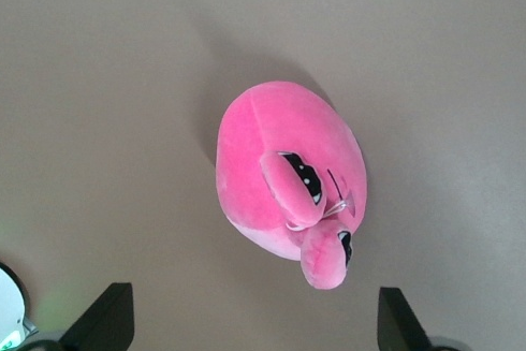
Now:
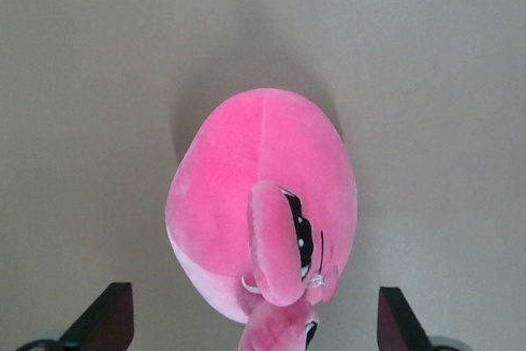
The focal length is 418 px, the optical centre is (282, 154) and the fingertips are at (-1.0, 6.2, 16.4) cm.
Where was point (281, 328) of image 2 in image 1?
[321, 242]
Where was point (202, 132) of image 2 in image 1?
[220, 140]
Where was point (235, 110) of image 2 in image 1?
[234, 114]
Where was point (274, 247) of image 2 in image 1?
[285, 190]
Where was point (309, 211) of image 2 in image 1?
[311, 159]
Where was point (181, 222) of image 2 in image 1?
[232, 206]
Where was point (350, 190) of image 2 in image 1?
[341, 132]
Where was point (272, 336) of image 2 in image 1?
[317, 250]
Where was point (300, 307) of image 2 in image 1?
[329, 225]
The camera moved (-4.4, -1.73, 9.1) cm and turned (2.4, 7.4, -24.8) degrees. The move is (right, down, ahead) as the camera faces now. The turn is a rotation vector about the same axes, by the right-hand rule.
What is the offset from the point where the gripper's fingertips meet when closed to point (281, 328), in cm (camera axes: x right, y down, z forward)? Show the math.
Same point in image 1: (321, 242)
Lens distortion: small
Corrected for the turn = (321, 242) rotated by (-2.4, -7.4, 24.8) degrees = (224, 257)
Shift in y = 257 - 328 = -71 px
Pixels from centre = 257 - 154 = 103 px
Depth = (focal length · move down - pixels from centre · move ahead) / shift = (418 · (-1.73) - 103 · 9.1) / (-71) = (-723.14 - 937.3) / (-71) = -1660.44 / (-71) = 23.4 cm
Right of the camera = (x - centre x) · depth / focal length = (281 - 282) · 23.4 / 418 = -0.1 cm
Down from the camera = (y - centre y) · depth / focal length = (328 - 154) · 23.4 / 418 = 9.7 cm
Offset = (right, down, depth) - fingertips = (-0.1, 9.7, 23.4) - (-1.0, 6.2, 16.4) = (0.9, 3.5, 7.0) cm
Between the fingers? no
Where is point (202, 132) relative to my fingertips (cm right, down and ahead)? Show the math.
Same point in image 1: (220, 140)
Lens distortion: small
Corrected for the turn = (220, 140) rotated by (-2.4, -7.4, 24.8) degrees = (174, 120)
Shift in x = 174 - 202 = -28 px
Pixels from centre = 174 - 282 = -108 px
Depth = (focal length · move right - pixels from centre · move ahead) / shift = (418 · (-4.4) - (-108) · 9.1) / (-28) = (-1839.2 - (-982.8)) / (-28) = -856.4 / (-28) = 30.6 cm
Right of the camera = (x - centre x) · depth / focal length = (202 - 282) · 30.6 / 418 = -5.9 cm
Down from the camera = (y - centre y) · depth / focal length = (132 - 154) · 30.6 / 418 = -1.6 cm
Offset = (right, down, depth) - fingertips = (-5.9, -1.6, 30.6) - (-1.0, 6.2, 16.4) = (-4.9, -7.8, 14.2) cm
Between the fingers? no
